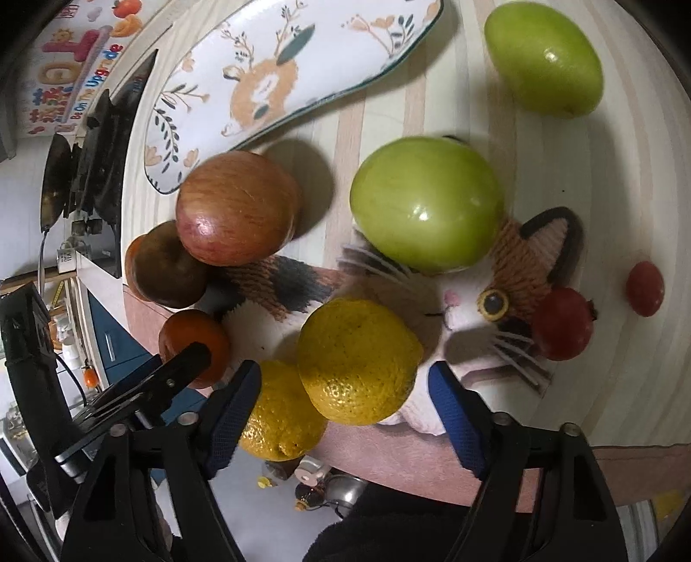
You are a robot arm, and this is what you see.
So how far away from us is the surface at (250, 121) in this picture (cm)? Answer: about 14.6 centimeters
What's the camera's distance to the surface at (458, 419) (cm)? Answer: about 7.8 centimeters
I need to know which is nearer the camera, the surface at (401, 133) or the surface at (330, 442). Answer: the surface at (401, 133)
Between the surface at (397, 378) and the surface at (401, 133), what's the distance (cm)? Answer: about 11.8 centimeters
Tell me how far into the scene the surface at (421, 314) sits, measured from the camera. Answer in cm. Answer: about 13.3 centimeters
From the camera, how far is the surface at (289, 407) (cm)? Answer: about 12.8 centimeters
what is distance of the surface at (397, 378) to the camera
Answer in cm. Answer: about 10.0 centimeters
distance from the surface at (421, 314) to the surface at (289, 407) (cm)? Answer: about 8.3 centimeters
